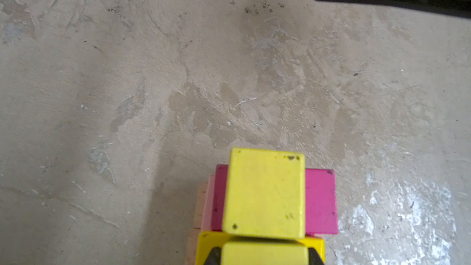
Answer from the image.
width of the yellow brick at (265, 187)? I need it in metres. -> 0.029
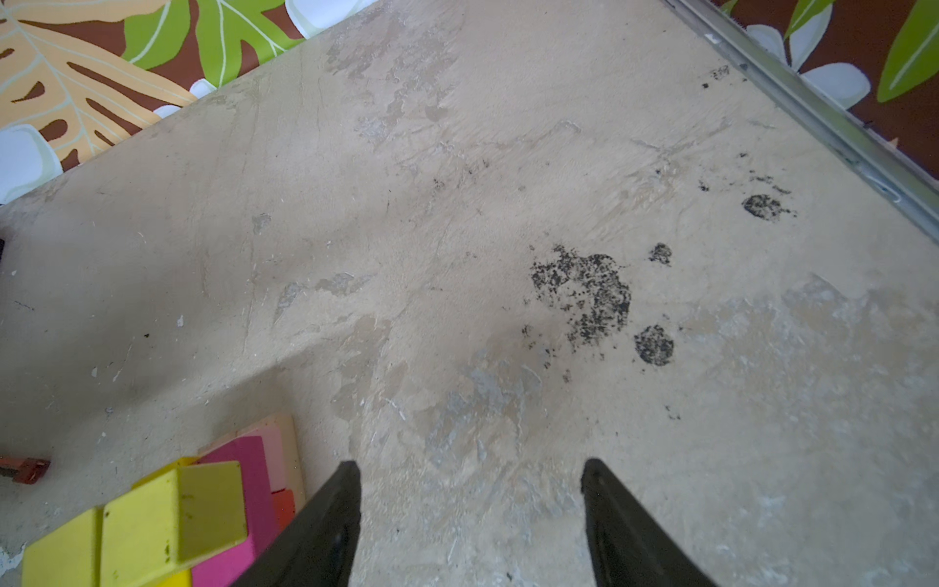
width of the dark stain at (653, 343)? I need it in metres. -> 0.018
